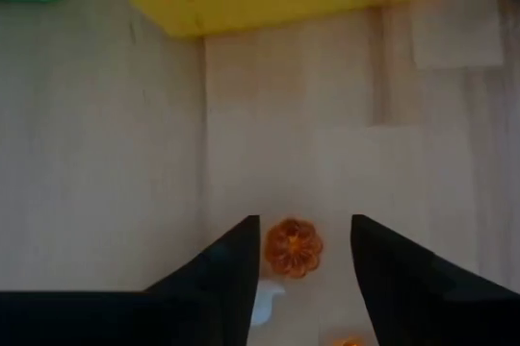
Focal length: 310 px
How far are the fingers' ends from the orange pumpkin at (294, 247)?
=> About 2.0 centimetres
